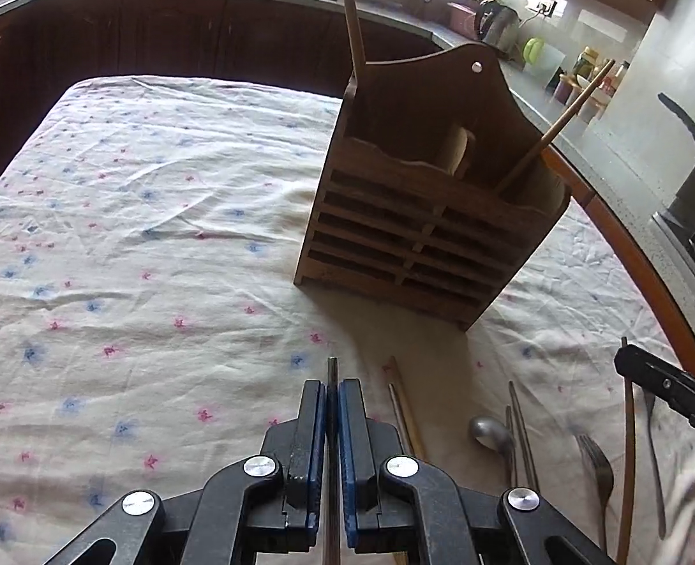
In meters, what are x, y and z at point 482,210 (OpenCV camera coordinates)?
(0.079, -0.042, 0.220)

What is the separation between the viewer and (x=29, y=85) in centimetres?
93.3

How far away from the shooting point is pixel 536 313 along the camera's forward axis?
1.114ft

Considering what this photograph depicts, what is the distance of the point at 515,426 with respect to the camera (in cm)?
25.0

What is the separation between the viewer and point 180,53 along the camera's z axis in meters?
1.076

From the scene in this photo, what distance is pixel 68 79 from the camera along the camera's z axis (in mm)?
1004

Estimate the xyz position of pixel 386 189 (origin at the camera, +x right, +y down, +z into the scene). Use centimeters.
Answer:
(2.2, -5.3, 21.8)

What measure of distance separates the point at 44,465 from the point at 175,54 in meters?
1.340

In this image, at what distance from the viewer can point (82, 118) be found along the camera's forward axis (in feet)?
1.118

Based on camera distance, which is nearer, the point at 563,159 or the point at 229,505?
the point at 229,505

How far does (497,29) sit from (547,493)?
157.2 cm

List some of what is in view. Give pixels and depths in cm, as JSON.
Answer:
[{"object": "wooden utensil holder", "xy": [410, 236], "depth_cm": 24.0}, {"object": "flowered cloth", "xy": [123, 255], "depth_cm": 24.4}, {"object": "spoon", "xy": [493, 434], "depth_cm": 23.3}, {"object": "fork", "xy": [598, 463], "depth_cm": 24.2}]

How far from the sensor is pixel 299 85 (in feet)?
4.150

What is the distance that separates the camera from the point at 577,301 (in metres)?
0.379

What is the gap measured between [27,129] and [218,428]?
1539 millimetres

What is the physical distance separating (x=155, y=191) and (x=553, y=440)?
37.2cm

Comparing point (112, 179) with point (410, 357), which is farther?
point (112, 179)

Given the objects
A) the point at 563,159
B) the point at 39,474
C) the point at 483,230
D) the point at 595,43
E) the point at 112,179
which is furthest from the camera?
the point at 595,43
